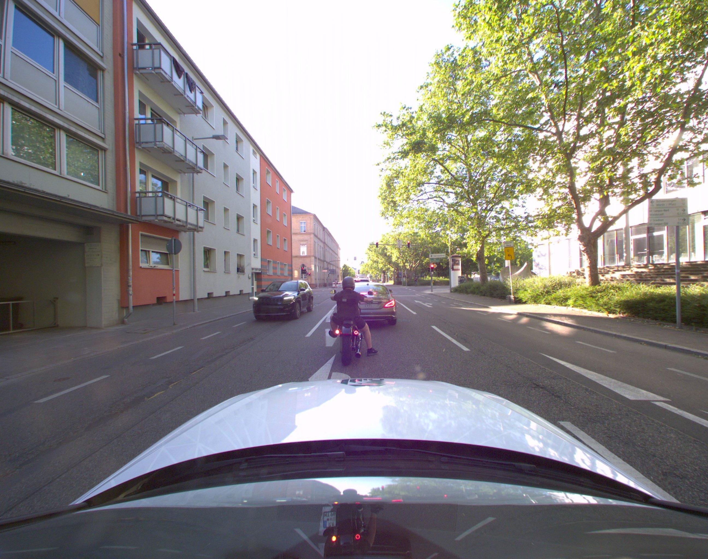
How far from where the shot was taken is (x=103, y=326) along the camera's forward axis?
29.1 ft

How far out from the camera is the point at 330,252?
234 feet

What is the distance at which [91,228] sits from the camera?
8971 millimetres

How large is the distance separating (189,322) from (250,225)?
448 inches

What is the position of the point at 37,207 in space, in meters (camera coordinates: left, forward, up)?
(8.62, 7.11, 1.86)

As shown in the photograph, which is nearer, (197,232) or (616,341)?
(616,341)

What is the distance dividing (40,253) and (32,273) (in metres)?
0.73

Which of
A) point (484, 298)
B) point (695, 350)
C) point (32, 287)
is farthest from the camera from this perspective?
point (484, 298)

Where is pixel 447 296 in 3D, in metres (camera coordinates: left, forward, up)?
(-7.21, 21.56, -1.52)

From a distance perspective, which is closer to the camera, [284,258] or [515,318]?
[515,318]

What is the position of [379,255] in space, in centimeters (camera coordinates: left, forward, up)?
(-551, 7084, 602)

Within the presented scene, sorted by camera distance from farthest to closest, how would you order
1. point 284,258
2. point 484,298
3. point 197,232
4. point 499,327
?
point 284,258, point 484,298, point 197,232, point 499,327

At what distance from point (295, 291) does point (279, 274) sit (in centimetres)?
1646

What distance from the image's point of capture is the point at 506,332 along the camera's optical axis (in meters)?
7.41

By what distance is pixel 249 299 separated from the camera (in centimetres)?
2018

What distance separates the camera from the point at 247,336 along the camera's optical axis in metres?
7.64

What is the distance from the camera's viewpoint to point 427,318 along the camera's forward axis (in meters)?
10.2

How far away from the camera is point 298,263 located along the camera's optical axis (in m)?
48.7

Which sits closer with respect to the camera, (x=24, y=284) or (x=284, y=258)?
(x=24, y=284)

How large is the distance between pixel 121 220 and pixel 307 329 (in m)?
7.13

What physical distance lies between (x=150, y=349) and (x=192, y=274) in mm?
7764

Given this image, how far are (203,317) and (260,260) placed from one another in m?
11.3

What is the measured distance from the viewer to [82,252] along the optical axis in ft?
29.8
